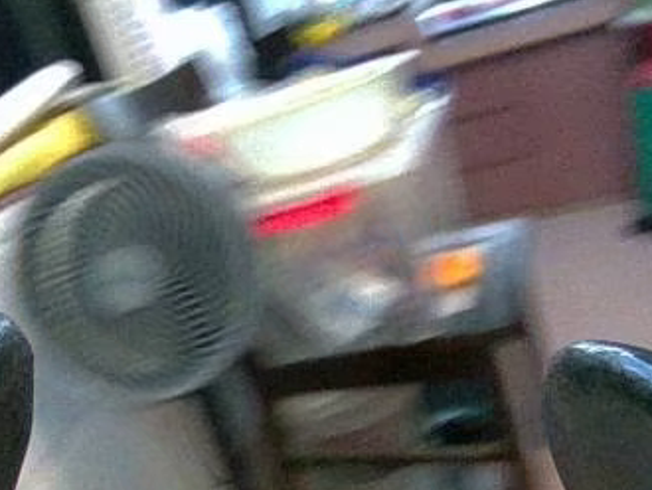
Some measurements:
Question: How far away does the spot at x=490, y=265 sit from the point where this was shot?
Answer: 1166 mm

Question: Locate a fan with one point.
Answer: x=137, y=271

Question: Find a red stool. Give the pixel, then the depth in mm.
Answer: red stool not found

